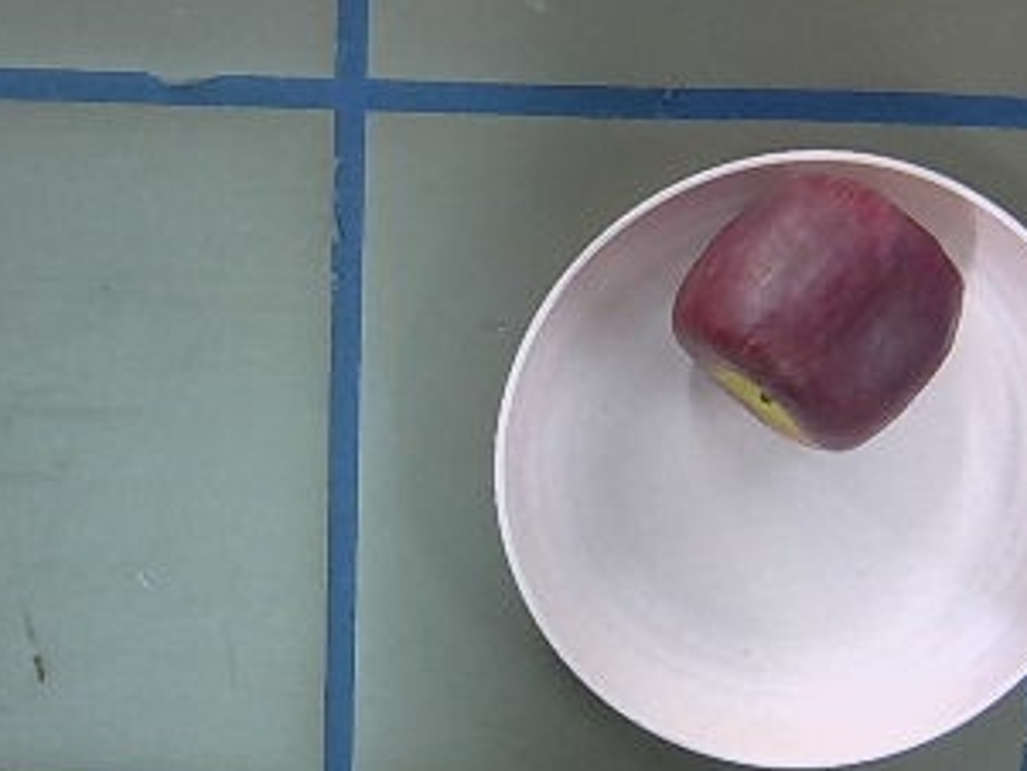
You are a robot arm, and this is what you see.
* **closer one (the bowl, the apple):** The apple.
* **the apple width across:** 0.071 metres.
